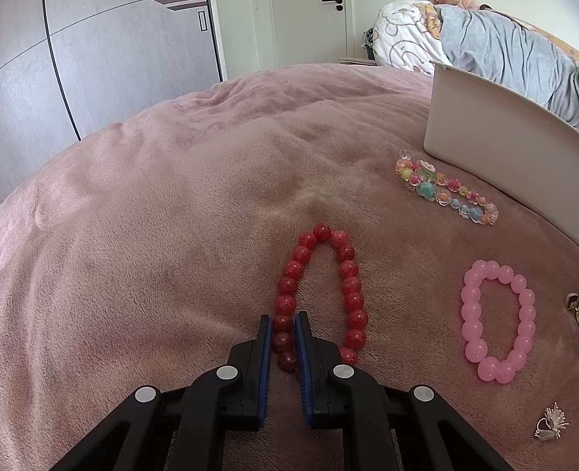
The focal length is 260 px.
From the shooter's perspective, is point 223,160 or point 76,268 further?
point 223,160

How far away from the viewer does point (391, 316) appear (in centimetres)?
11.1

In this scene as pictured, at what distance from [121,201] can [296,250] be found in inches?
5.54

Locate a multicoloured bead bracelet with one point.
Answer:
(445, 190)

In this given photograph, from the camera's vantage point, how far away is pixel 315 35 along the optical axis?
1.680 m

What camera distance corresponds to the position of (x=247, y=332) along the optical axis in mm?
102

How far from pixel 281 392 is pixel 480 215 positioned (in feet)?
0.571

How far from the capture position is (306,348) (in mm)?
84

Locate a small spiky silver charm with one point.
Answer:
(552, 422)

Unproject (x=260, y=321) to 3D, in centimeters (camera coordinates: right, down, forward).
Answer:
(-1.2, 3.5, 10.3)

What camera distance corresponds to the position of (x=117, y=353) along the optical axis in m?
0.087

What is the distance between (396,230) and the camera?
149 mm

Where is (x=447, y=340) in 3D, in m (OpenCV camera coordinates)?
(0.077, 0.048, 0.101)

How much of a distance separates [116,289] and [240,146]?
0.527ft

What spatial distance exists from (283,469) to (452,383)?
7.9cm

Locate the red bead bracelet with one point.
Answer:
(341,279)

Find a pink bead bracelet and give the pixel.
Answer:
[494, 322]

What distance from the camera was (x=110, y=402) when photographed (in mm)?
71

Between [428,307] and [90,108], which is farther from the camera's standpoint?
[90,108]

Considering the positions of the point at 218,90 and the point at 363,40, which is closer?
the point at 218,90

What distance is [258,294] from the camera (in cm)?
11.6
